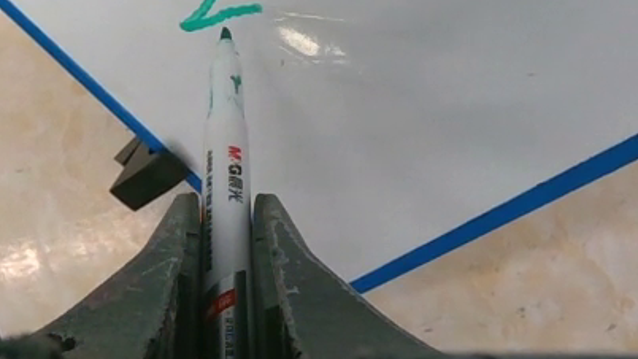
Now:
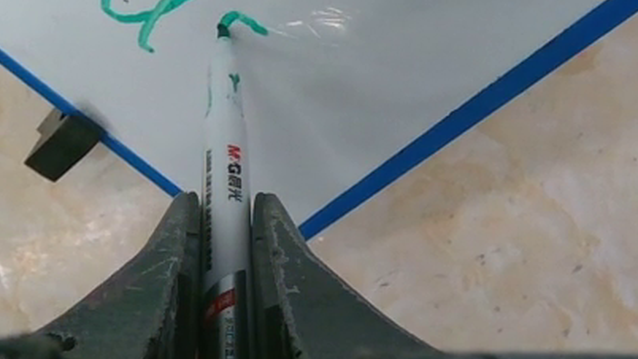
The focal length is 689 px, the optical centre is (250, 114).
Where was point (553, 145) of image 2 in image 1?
[596, 209]
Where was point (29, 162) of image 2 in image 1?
[113, 191]
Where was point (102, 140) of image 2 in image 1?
[186, 178]
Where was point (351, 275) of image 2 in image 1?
[396, 318]
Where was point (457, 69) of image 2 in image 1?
[553, 144]
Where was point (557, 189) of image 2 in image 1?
[597, 251]
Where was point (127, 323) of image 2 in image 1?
on the gripper
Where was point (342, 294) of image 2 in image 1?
on the gripper
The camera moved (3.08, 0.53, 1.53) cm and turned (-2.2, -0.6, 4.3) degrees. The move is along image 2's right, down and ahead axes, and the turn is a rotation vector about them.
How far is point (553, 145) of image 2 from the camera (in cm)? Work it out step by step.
Same point in image 1: (596, 209)
Lens distortion: small
With the camera's turn undone = (596, 209) rotated by (2.2, 0.6, -4.3) degrees = (609, 156)
Disparity in x = 609 - 553 = 56 px
Pixels from centre = 609 - 250 = 359 px
Depth = (focal length * move right - pixels from centre * move ahead) / disparity = (689 * 3.08 - 359 * 1.53) / 56 = (2122.12 - 549.27) / 56 = 1572.85 / 56 = 28.1 cm
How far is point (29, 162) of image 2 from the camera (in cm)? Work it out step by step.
Same point in image 1: (113, 191)
Lens distortion: small
With the camera's turn undone = (113, 191) rotated by (2.2, 0.6, -4.3) degrees = (126, 174)
Disparity in x = 126 - 29 = 97 px
Pixels from centre = 126 - 250 = -124 px
Depth = (focal length * move right - pixels from centre * move ahead) / disparity = (689 * 3.08 - (-124) * 1.53) / 97 = (2122.12 - (-189.72)) / 97 = 2311.84 / 97 = 23.8 cm
